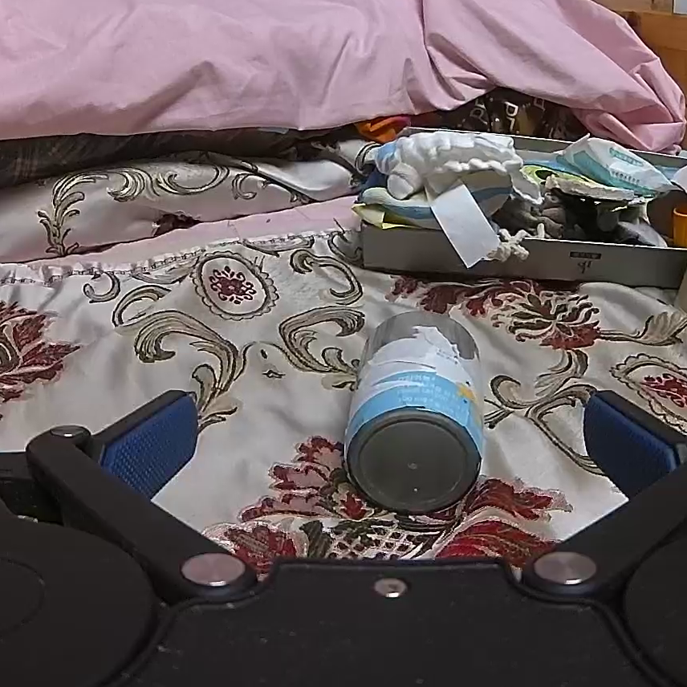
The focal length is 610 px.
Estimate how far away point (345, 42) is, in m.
0.648
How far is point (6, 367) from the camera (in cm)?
32.0
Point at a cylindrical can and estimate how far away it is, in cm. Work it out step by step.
Location: (416, 439)
Endpoints: (351, 402), (482, 422)
Apparent size = sqrt((482 - 351)^2 + (422 - 402)^2) = 133 px
True size: about 5.5 cm
Distance from the camera = focal length * true size / apparent size = 610 * 5.5 / 133 = 25.2 cm
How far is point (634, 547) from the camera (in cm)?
6.4
